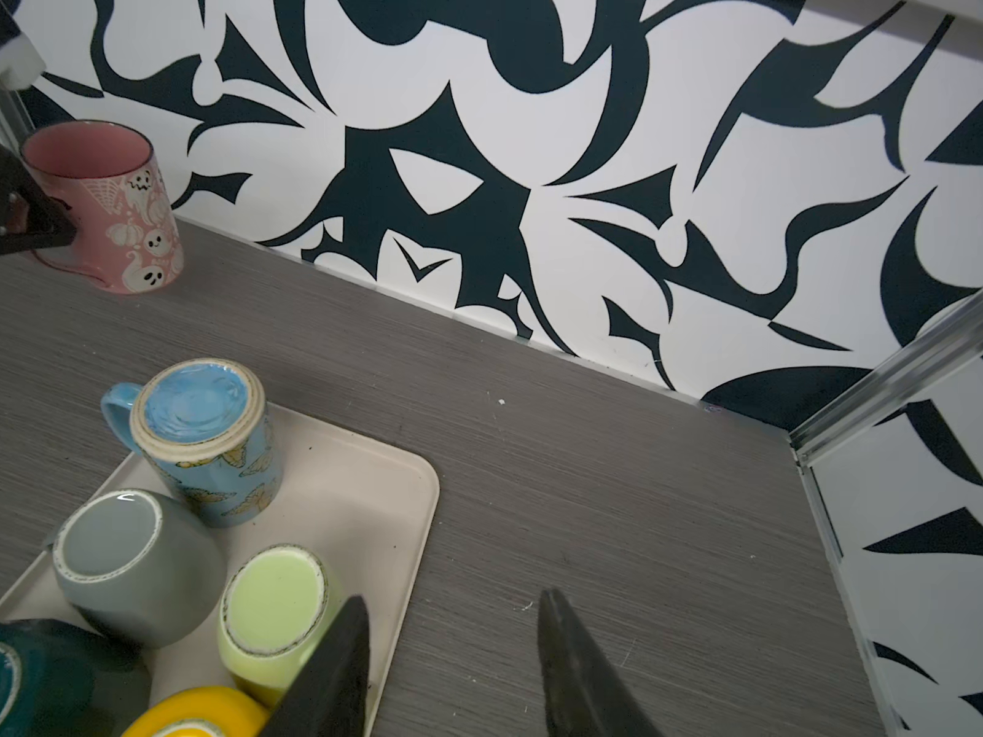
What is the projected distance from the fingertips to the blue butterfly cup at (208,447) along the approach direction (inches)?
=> 6.4in
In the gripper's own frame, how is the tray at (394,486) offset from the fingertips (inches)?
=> Left: 2.8in, then down: 7.3in, then forward: 9.9in
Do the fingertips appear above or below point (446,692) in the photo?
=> Above
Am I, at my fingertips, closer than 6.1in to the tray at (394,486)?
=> No
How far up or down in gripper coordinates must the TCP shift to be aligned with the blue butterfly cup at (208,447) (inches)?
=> Down: 3.1in
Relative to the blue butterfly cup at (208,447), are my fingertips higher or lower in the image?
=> Lower
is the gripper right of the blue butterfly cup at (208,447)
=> Yes
